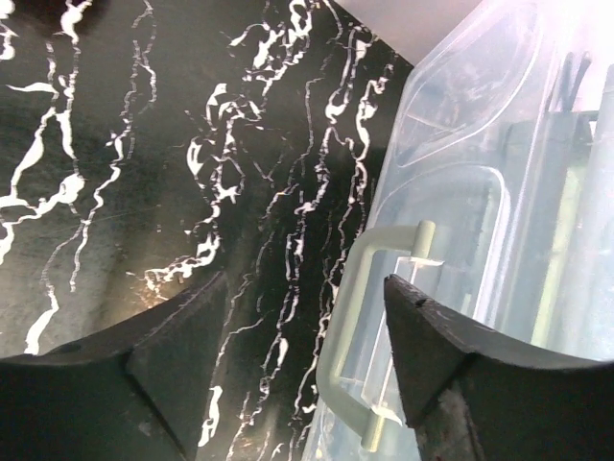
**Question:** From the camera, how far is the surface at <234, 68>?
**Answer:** 30.8 cm

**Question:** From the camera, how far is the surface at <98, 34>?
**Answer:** 25.1 cm

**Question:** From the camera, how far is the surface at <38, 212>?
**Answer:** 24.0 cm

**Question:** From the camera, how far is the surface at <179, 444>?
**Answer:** 9.6 cm

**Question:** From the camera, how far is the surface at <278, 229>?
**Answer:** 34.6 cm

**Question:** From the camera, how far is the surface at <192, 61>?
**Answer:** 28.8 cm

